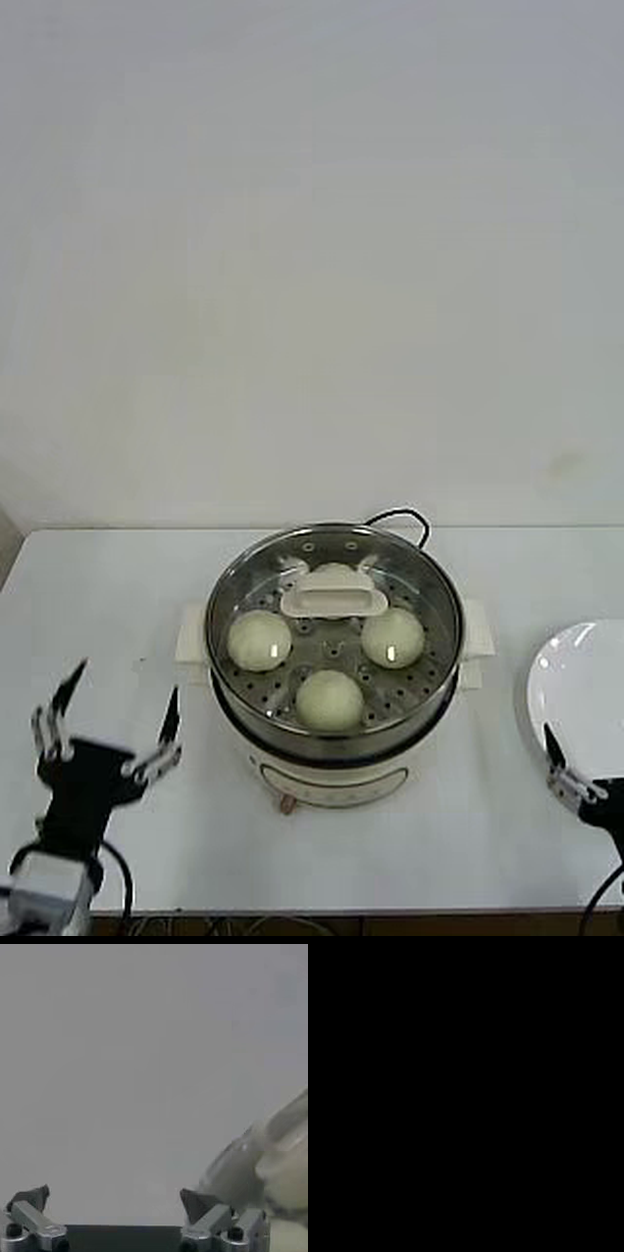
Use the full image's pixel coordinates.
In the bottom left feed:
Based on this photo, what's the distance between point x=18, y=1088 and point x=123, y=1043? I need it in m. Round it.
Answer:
0.17
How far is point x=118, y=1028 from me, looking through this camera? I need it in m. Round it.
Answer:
0.50
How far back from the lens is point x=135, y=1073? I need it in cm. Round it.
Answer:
51
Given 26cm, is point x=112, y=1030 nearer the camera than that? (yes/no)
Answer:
no
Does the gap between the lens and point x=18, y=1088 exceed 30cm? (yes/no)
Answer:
yes
